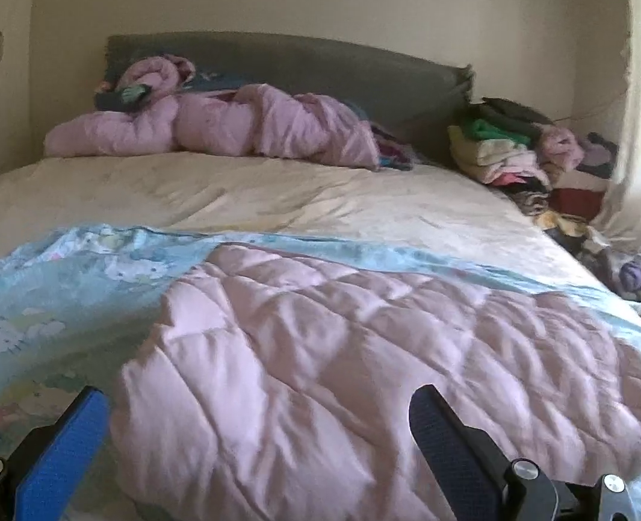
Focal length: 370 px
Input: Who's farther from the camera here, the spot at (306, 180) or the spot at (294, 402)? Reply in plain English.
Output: The spot at (306, 180) sits farther back.
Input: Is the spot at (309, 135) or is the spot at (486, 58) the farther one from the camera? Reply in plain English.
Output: Looks like the spot at (486, 58).
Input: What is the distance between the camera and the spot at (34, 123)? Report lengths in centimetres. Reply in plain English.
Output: Its depth is about 189.1 cm.
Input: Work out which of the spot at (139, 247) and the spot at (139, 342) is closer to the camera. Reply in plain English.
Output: The spot at (139, 342) is closest.
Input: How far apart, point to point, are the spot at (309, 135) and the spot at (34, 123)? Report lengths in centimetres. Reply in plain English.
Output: Looks like 207.3 cm.
